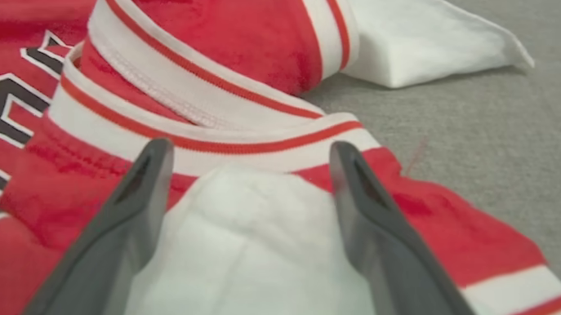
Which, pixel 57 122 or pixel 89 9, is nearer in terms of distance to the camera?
pixel 57 122

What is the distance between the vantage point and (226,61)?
15.0 centimetres

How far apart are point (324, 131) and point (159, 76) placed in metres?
0.061

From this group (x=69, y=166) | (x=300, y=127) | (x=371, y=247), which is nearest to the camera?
(x=371, y=247)

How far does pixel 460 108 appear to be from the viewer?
0.178 meters

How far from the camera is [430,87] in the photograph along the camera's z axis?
0.186 m

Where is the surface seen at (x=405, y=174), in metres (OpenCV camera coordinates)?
(0.046, 0.006, 0.152)

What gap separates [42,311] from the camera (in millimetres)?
62

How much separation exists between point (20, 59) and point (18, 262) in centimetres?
10.5

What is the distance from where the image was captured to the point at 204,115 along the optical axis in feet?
0.451

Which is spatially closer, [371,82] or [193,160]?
[193,160]

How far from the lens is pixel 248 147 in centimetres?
13.1

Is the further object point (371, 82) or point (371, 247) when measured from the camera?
point (371, 82)

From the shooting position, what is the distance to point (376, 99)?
0.588 ft

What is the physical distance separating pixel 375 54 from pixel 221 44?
0.068 meters

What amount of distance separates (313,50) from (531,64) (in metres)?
0.112

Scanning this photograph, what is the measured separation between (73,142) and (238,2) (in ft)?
0.284

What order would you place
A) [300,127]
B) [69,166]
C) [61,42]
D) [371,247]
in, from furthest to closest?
[61,42], [300,127], [69,166], [371,247]

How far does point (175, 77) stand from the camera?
5.39 inches

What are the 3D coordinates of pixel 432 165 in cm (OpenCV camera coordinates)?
(5.7, 0.2, 15.6)

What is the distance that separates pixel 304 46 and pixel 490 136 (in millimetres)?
84

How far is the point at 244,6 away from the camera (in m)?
0.160

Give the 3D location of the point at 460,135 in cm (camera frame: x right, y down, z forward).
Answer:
(7.2, -0.9, 16.6)
